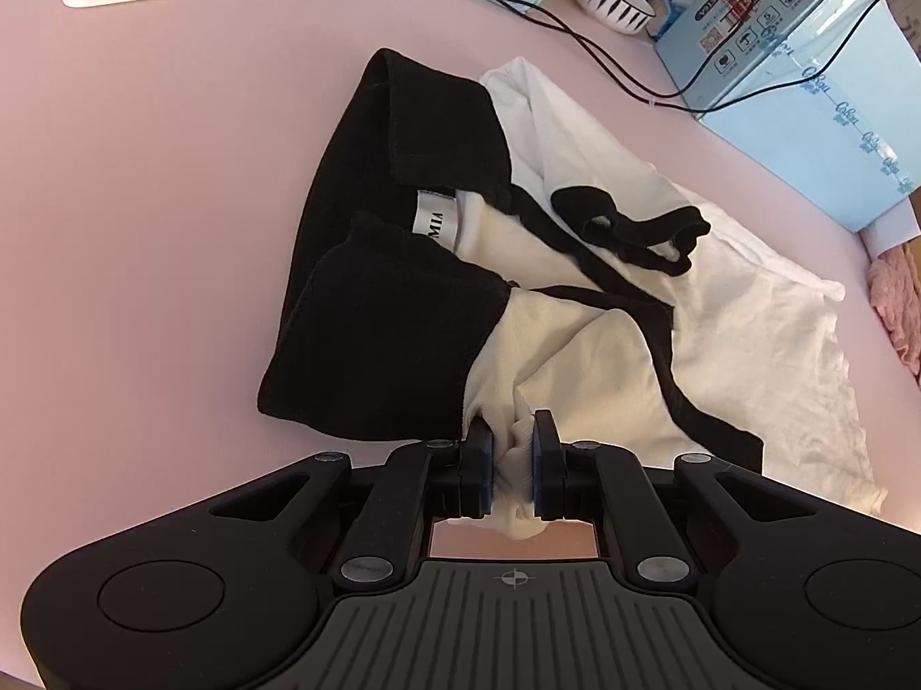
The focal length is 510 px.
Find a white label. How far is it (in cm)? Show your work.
Position in the image: (437, 219)
Edges: (415, 217), (458, 224)
Apparent size = √((458 - 415)² + (224 - 217)²) = 44 px
True size ≈ 1.9 cm
Depth = focal length · true size / apparent size = 510 · 1.9 / 44 = 22.0 cm
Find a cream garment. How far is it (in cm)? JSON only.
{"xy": [583, 366], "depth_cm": 19.2}
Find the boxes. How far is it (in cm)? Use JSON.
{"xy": [732, 19], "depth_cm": 49.4}
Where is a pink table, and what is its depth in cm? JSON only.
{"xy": [144, 170], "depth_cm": 16.7}
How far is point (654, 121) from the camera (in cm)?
46.3
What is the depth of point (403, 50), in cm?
30.6
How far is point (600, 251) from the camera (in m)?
0.276
